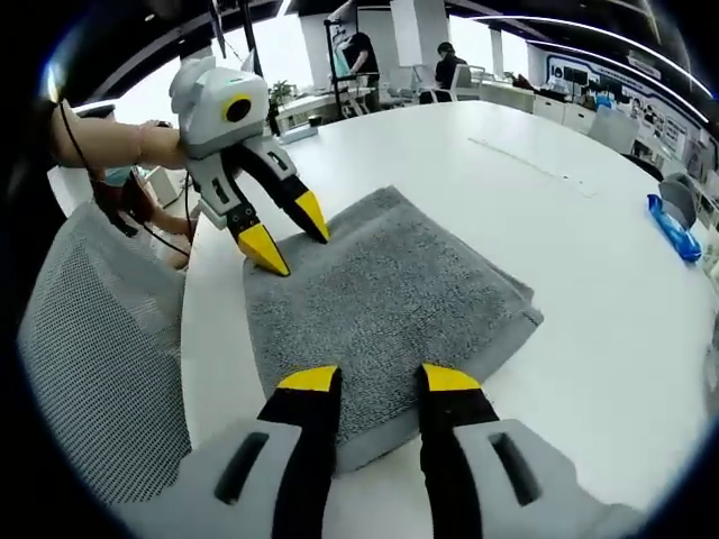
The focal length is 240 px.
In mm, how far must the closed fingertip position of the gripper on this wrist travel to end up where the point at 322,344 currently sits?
42

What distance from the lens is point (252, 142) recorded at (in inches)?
7.01

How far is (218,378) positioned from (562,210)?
1.377 feet

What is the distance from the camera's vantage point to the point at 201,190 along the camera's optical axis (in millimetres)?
148

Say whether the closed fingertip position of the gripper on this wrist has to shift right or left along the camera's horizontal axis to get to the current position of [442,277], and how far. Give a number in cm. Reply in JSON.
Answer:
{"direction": "right", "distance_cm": 3.6}

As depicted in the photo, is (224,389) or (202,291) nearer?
(224,389)

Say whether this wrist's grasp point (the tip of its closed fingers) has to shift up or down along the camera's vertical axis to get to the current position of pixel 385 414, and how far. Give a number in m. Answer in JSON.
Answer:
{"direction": "down", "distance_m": 0.021}

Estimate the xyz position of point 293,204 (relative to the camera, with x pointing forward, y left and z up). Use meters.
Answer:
(0.195, 0.069, 0.049)

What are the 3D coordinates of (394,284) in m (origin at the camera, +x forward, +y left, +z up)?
(0.159, -0.015, -0.016)

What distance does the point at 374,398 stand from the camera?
108mm

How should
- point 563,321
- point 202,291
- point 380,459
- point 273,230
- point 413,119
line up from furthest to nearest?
1. point 413,119
2. point 273,230
3. point 202,291
4. point 563,321
5. point 380,459

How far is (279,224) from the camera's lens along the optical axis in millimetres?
286

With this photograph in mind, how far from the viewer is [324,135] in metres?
0.59

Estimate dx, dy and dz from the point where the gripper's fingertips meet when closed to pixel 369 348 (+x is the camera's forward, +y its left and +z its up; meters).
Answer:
(0.001, 0.013, 0.006)

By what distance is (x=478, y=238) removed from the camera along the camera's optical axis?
8.62 inches

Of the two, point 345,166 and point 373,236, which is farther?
point 345,166

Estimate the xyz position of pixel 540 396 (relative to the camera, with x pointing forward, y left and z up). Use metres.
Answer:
(0.108, -0.111, -0.090)

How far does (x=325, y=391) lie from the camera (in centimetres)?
8.6

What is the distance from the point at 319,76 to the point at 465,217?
4.78 m

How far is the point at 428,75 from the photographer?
2.37 meters

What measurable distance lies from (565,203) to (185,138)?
1.421 ft

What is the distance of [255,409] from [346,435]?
8.0 centimetres

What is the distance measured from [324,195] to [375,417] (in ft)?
0.94

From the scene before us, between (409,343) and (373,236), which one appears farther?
(373,236)

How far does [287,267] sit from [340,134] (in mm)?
520

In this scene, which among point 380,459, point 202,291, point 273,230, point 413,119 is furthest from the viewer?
point 413,119

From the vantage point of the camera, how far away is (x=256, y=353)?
141 millimetres
